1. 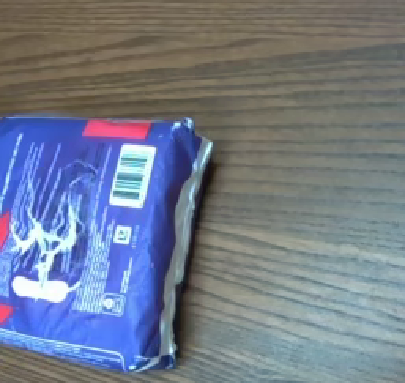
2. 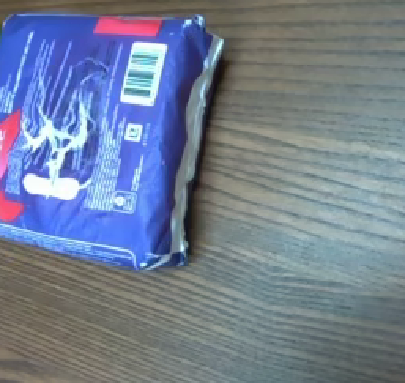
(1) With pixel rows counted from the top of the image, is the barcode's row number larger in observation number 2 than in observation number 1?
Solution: no
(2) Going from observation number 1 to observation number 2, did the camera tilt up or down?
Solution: down
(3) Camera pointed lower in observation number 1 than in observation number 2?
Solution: no
